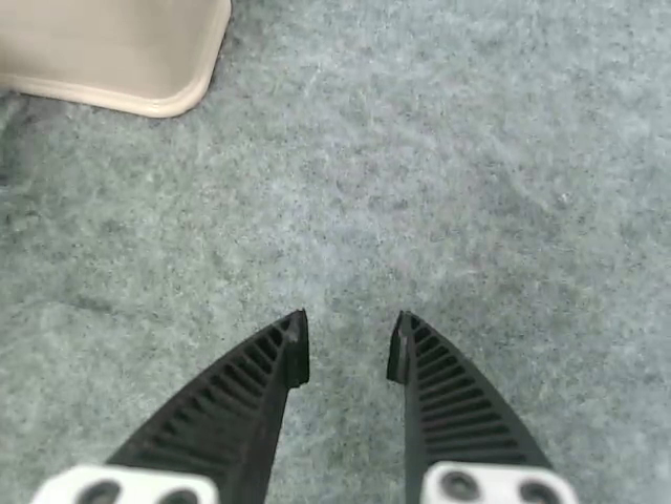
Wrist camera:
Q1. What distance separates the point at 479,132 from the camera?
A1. about 0.194 metres

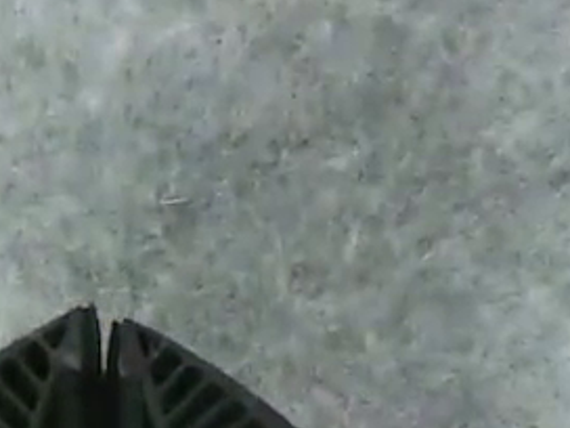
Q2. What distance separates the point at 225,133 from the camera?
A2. about 0.163 metres

